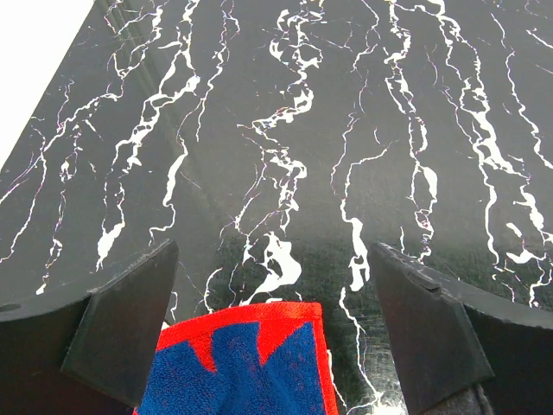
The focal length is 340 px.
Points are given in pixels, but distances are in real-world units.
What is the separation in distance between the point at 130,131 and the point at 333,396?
0.837ft

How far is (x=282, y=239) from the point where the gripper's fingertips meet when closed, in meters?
0.09

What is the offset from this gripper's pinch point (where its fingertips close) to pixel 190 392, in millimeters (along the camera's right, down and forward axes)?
(-41, 71, 16)

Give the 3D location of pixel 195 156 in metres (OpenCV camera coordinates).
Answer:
(-0.067, -0.044, 0.274)

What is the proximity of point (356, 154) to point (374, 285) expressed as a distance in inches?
4.16

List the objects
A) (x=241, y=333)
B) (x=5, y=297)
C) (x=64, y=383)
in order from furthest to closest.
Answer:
1. (x=5, y=297)
2. (x=241, y=333)
3. (x=64, y=383)

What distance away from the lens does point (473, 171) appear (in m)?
0.26

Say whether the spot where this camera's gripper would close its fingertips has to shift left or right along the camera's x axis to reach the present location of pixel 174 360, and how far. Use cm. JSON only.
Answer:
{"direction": "left", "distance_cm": 5.1}

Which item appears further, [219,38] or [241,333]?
[219,38]

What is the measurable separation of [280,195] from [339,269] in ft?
0.23

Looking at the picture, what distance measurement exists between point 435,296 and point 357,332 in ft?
0.41

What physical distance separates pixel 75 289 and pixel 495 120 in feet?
1.03

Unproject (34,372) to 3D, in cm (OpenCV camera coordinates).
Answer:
(-4.6, 3.1, 6.4)

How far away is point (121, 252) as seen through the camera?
236 mm

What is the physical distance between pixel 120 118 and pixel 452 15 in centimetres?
34.6

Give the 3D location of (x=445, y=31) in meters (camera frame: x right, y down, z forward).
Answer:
(0.168, -0.179, 0.333)

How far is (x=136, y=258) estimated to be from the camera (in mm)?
121

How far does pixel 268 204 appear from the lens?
0.25 m

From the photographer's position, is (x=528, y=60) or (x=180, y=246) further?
(x=528, y=60)

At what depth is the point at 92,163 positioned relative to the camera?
27.5 centimetres

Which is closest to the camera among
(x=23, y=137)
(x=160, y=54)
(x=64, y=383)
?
(x=64, y=383)

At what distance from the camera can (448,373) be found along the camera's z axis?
0.09 m

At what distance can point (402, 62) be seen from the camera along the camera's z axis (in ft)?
1.03

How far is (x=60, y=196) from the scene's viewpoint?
0.26 meters

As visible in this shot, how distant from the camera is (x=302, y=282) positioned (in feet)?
0.72

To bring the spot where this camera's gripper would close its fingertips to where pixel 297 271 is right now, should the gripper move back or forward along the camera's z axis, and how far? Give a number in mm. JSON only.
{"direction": "forward", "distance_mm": 75}
